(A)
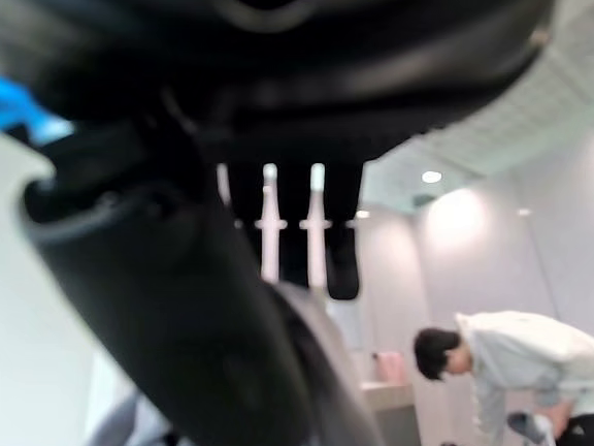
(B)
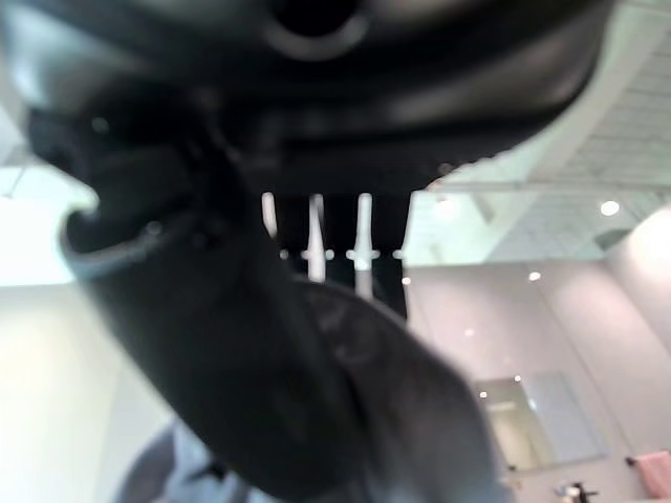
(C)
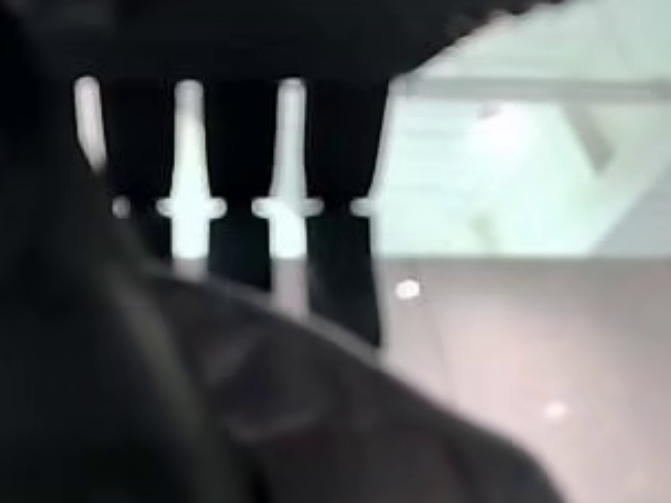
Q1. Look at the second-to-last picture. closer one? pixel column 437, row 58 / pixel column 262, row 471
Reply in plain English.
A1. It looks like pixel column 437, row 58 is nearer.

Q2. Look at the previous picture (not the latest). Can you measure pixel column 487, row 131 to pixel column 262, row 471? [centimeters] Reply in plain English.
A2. That's roughly 8.7 cm.

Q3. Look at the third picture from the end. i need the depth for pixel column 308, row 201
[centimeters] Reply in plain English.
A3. Approximately 12.3 cm.

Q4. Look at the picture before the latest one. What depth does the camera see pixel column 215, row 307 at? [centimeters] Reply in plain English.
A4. Its depth is about 6.0 cm.

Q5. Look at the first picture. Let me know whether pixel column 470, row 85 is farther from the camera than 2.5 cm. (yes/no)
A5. yes

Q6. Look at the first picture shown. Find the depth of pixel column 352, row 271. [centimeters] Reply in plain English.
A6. The depth is 13.3 cm.

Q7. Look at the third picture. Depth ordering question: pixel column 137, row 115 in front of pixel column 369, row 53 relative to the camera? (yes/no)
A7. no

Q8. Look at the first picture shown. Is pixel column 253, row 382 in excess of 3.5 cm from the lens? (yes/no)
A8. yes

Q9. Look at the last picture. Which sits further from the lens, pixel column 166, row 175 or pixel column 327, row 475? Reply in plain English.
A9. Pixel column 166, row 175 is the more distant one.

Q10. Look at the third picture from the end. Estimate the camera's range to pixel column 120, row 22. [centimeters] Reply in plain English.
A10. Close to 4.5 cm.

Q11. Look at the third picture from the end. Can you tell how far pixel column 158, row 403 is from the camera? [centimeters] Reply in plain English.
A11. 6.7 cm, roughly.

